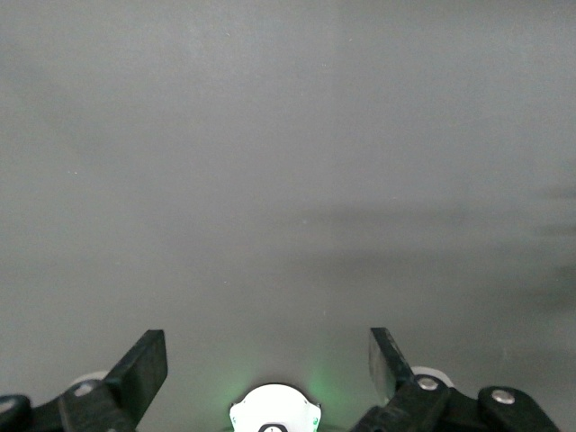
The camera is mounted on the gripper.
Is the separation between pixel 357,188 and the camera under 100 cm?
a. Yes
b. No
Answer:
a
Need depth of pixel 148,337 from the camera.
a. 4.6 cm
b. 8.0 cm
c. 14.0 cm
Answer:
c
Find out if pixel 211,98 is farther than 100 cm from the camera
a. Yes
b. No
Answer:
b
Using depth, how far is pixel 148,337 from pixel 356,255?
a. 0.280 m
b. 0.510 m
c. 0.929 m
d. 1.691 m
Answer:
b
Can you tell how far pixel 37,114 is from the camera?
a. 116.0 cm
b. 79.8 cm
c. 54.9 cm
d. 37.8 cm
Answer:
c
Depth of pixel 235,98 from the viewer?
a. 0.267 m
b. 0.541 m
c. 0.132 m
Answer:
b
